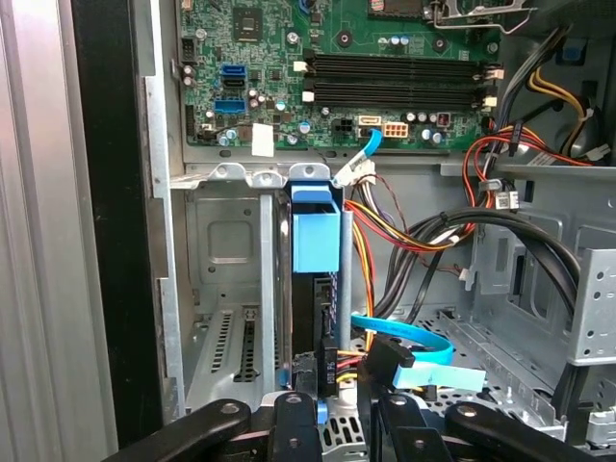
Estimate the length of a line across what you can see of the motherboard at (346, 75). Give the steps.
True span ≈ 23.9 cm
Opposite edges: (182, 75), (501, 75)
Span in the image = 501 - 182 = 319 px
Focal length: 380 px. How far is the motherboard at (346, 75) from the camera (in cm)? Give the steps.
Distance = focal length · true span / span in the image = 380 · 23.9 / 319 = 28.5 cm
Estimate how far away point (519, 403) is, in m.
0.226
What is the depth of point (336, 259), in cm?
17.2
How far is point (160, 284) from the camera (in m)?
0.153
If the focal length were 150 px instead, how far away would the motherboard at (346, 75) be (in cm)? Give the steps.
Distance = focal length · true span / span in the image = 150 · 23.9 / 319 = 11.2 cm
